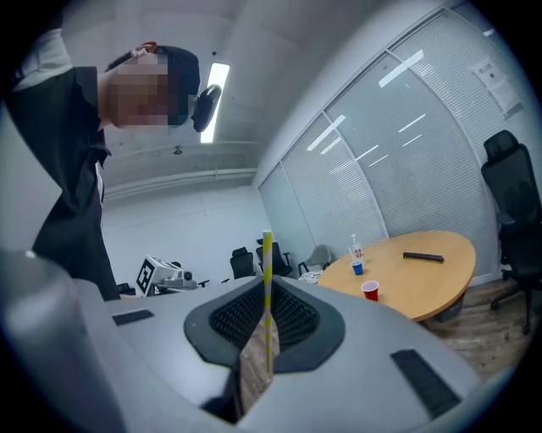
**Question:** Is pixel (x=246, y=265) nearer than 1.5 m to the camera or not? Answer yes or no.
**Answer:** no

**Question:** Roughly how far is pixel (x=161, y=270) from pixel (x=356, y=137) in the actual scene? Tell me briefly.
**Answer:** Somewhere around 1.73 m.

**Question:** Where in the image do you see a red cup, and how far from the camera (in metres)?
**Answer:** (x=371, y=290), 0.39 m

